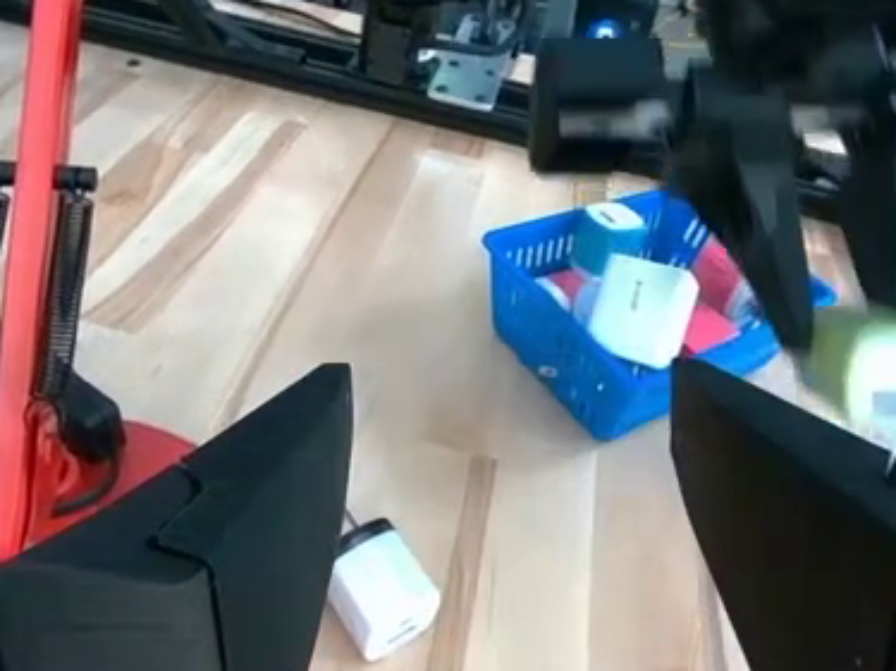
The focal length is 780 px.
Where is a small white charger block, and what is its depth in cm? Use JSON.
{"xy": [381, 586], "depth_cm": 26.3}
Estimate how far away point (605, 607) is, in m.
0.303
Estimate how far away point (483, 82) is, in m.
0.601
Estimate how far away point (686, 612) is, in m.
0.308
